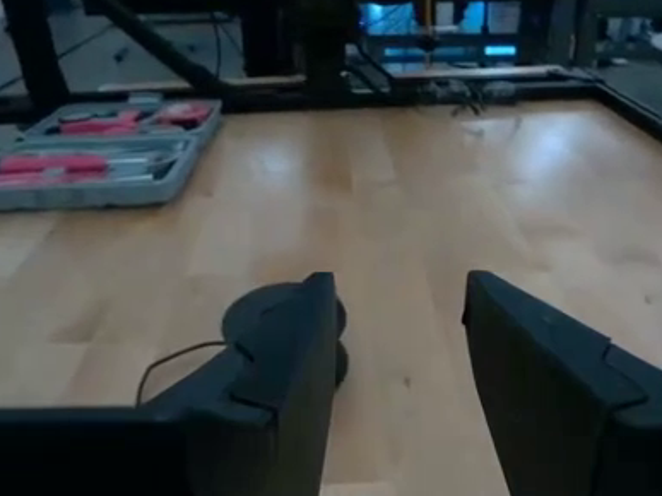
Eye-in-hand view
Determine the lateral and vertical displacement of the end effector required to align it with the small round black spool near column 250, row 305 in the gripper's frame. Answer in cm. Left by 6.6 centimeters, down by 11.1 centimeters.
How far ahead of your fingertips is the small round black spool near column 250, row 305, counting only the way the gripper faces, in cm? 17.8 centimeters.
